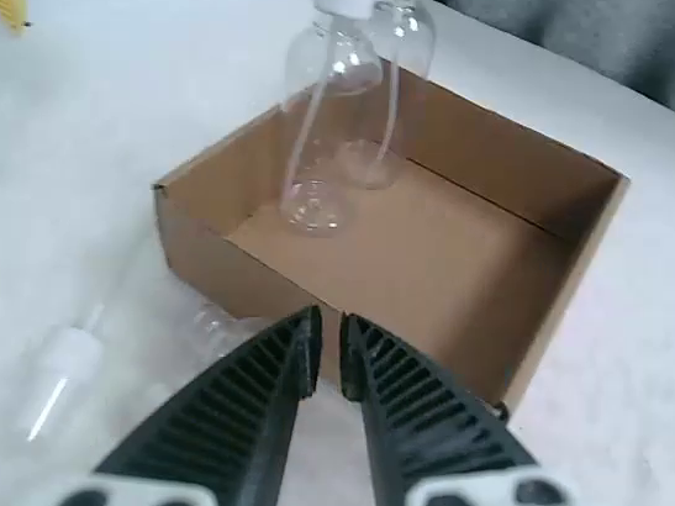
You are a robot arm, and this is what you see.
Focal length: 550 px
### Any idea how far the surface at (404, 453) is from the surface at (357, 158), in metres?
0.24 m or so.

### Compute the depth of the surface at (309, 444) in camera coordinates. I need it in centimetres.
Around 21 cm.

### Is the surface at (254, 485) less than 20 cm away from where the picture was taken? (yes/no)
yes

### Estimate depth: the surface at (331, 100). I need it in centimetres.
Estimated at 25 cm.

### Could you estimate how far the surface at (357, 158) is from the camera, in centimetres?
Looks like 31 cm.

